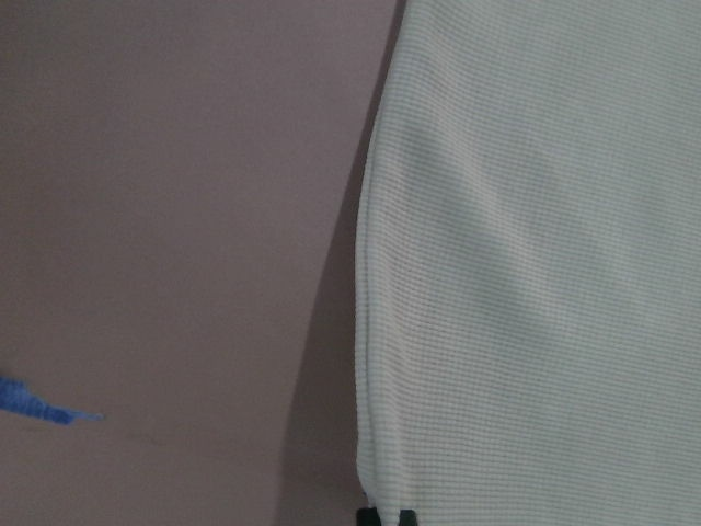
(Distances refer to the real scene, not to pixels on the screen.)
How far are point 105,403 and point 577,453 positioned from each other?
0.579 ft

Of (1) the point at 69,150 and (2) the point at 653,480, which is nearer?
(1) the point at 69,150

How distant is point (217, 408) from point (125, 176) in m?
0.09

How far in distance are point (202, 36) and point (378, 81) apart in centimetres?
6.3

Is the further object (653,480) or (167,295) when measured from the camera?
(653,480)

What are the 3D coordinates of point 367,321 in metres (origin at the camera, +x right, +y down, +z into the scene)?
(0.006, 0.019, 0.176)

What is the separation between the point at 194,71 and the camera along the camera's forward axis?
175mm

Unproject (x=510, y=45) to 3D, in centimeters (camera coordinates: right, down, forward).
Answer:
(6.1, -8.4, 19.3)

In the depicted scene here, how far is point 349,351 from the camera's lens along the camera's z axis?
185 mm

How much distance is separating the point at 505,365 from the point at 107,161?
0.16 meters

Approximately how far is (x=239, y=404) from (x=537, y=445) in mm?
116

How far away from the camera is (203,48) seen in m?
0.17

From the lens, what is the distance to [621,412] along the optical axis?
0.20 metres

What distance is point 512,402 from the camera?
0.20 m

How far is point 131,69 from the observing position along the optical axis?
0.562 feet

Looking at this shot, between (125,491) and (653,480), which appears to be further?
(653,480)

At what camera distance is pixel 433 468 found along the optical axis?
187 millimetres

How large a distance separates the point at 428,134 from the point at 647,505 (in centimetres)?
17.3

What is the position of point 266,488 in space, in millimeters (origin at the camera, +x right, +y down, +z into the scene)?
(-30, 78, 179)

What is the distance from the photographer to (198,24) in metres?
0.17

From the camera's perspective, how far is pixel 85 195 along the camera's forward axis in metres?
0.17
